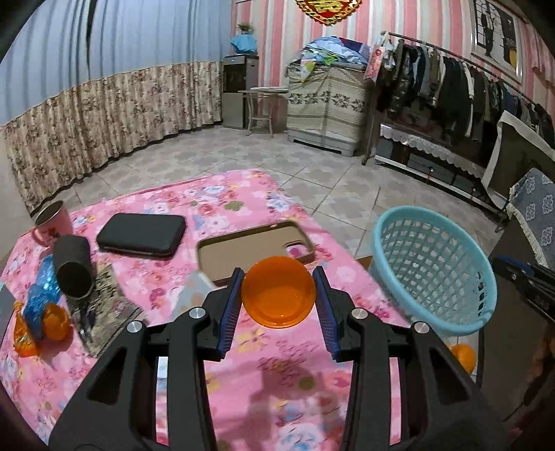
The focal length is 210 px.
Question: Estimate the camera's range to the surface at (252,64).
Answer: 7.2 ft.

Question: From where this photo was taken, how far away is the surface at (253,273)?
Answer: 0.3 ft.

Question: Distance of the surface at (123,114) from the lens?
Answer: 5.3 ft.

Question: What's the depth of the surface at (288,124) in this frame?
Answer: 6.9 ft.

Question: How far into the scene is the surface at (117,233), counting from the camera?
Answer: 0.9 ft.

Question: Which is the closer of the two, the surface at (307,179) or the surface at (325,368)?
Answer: The surface at (325,368).

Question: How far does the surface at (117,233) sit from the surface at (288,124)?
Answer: 7.1 ft.

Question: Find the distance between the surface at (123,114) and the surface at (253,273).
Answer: 8.2 ft.

